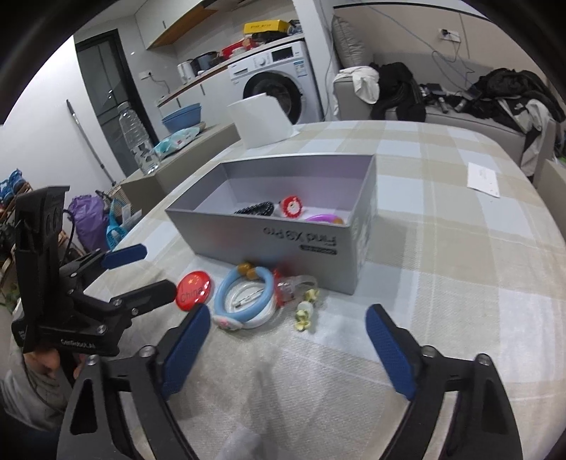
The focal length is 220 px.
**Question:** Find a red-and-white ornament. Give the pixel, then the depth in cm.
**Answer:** <293, 207>, 22.4 centimeters

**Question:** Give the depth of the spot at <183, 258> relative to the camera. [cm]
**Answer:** Approx. 23.3 centimeters

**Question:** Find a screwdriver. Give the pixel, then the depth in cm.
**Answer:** I can't spot any screwdriver.

